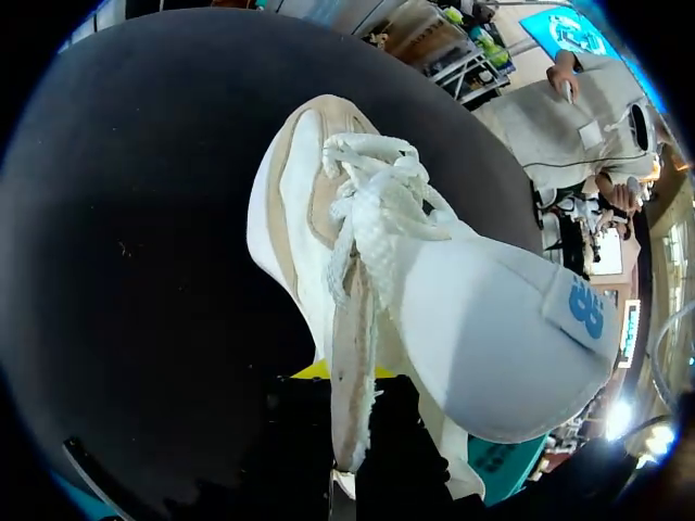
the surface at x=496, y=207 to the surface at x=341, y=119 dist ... 0.35 m.
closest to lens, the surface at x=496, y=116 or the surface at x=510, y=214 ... The surface at x=510, y=214.
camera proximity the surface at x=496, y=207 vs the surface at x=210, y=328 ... The surface at x=210, y=328.
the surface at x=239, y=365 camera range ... 0.14 m.
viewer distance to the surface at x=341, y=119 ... 0.12 m.
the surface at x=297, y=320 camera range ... 0.16 m.
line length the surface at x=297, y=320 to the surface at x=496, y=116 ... 0.79 m.
